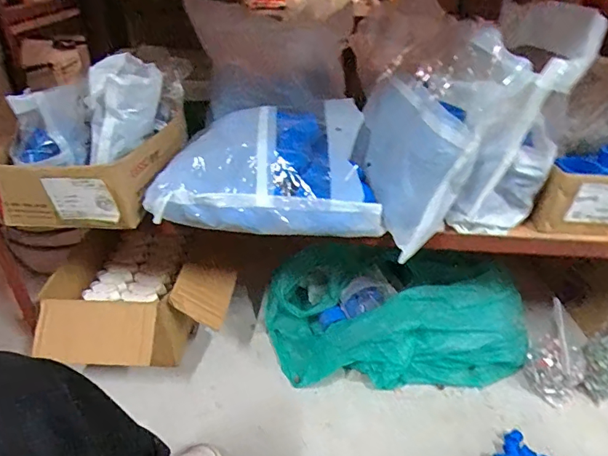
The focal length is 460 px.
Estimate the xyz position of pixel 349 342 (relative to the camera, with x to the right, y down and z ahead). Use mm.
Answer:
(80, 201, 806)

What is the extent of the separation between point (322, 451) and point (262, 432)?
0.100 meters

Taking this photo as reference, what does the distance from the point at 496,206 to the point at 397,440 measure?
0.412m

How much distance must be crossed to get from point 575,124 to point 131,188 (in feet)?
2.236

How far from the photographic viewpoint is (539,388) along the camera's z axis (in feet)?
2.680

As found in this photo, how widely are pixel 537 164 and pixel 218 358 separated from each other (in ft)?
2.094

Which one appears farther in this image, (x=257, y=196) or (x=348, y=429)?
(x=348, y=429)

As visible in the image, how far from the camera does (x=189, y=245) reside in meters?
1.005

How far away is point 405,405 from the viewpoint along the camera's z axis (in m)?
0.809

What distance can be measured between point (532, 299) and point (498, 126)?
1.929ft

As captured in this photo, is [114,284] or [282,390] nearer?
[282,390]

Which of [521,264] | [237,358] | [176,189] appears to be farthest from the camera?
[521,264]

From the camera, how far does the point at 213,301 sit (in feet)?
2.686

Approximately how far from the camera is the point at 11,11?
3.863 ft

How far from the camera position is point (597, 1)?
2.081 m

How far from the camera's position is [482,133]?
57.8 centimetres

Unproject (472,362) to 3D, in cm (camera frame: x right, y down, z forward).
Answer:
(30.7, 24.5, 83.9)

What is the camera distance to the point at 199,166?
0.625 metres

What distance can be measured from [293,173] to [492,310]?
0.470 meters

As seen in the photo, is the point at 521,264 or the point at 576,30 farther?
the point at 521,264

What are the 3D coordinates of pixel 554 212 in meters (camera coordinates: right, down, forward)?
(0.351, -0.022, 0.650)

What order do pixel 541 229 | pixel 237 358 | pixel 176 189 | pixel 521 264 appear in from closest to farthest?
1. pixel 176 189
2. pixel 541 229
3. pixel 237 358
4. pixel 521 264

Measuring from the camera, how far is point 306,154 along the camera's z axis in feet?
2.210
